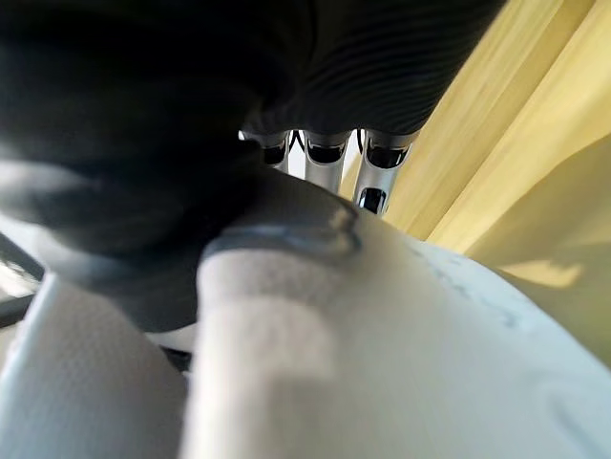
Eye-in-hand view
The distance between the lens and pixel [175, 221] is 45mm.
The range from the camera to pixel [34, 382] is 45mm.
Pixel [371, 371] has a depth from the camera of 45mm.
